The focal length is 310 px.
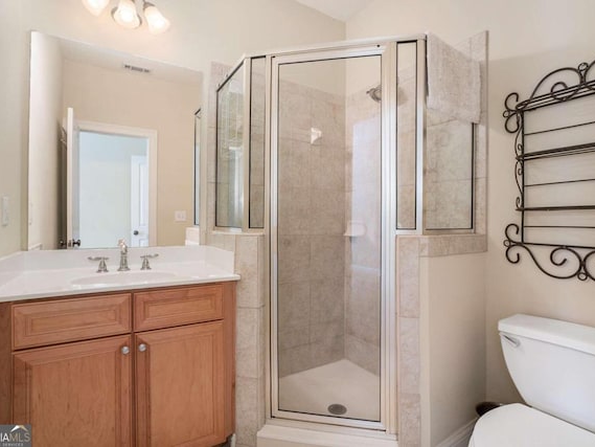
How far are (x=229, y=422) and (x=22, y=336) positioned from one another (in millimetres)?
956

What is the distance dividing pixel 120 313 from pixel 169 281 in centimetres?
22

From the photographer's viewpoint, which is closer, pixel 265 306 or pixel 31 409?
pixel 31 409

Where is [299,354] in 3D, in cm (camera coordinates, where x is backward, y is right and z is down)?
(-197, 1, 82)

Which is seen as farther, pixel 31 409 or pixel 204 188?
pixel 204 188

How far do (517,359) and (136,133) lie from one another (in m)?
2.24

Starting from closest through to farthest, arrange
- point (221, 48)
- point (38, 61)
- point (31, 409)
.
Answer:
point (31, 409)
point (38, 61)
point (221, 48)

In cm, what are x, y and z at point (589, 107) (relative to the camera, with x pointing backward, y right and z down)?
(-135, 127, -50)

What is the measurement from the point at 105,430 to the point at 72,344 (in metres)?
0.38

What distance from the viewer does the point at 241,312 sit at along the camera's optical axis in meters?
1.58

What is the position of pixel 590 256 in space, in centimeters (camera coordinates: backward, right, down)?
(-135, 127, 15)

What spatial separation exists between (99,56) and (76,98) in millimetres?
264

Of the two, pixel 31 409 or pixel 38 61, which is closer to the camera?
pixel 31 409

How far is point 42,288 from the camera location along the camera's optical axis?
125cm

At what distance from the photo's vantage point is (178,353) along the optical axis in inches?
55.5

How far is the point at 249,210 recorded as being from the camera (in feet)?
5.59

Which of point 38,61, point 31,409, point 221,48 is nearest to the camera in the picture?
point 31,409

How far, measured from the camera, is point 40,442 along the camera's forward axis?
1168mm

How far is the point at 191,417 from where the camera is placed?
1431 millimetres

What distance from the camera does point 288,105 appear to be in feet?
5.96

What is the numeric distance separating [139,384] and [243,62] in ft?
5.53

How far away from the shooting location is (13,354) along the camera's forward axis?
1122 millimetres

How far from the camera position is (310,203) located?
1.98 meters
